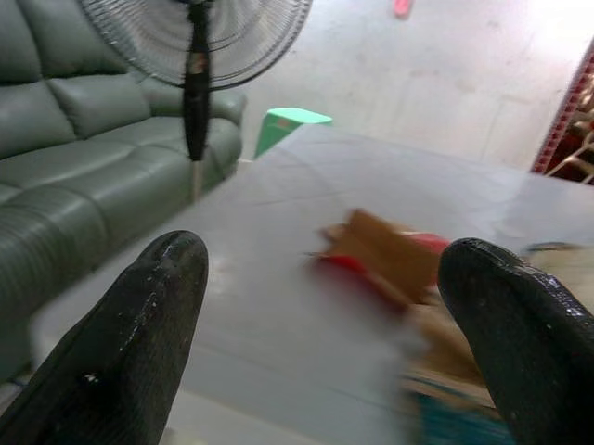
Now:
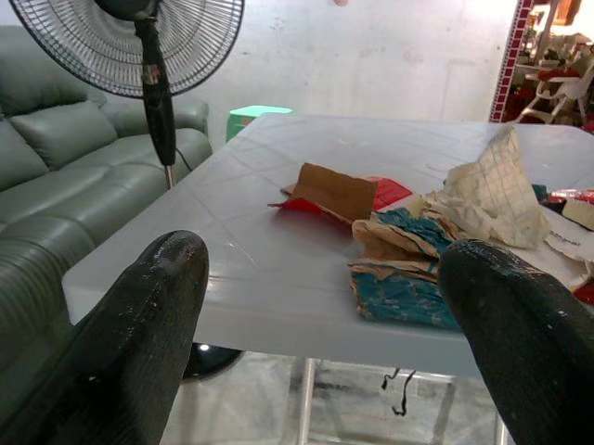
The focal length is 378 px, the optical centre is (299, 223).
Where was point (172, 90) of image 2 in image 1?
[215, 84]
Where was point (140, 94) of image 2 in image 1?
[181, 82]
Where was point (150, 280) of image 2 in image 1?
on the gripper
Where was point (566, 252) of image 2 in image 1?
out of view
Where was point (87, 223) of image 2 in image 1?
[102, 204]
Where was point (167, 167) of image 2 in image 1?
[194, 162]
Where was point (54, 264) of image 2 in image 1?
[60, 243]
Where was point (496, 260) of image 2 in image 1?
on the gripper
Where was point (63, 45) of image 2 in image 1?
[109, 17]
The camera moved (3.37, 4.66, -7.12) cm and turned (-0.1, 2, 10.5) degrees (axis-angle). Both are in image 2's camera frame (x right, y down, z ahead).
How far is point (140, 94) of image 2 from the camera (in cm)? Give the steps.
In image 1: (181, 82)
Lens distortion: small
With the camera's turn undone = (181, 82) rotated by (0.1, -2, -10.5) degrees = (142, 105)
Shift in y = 105 - 94 = 11 px
Pixels from centre = 105 - 223 = -118 px
Depth = (focal length * move down - pixels from centre * move ahead) / shift = (378 * 4.66 - (-118) * (-7.12)) / 11 = (1761.48 - 840.16) / 11 = 921.32 / 11 = 83.8 cm
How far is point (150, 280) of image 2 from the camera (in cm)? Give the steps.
In image 1: it moves with the camera, so can't triangulate
Depth ~ 7.3 cm
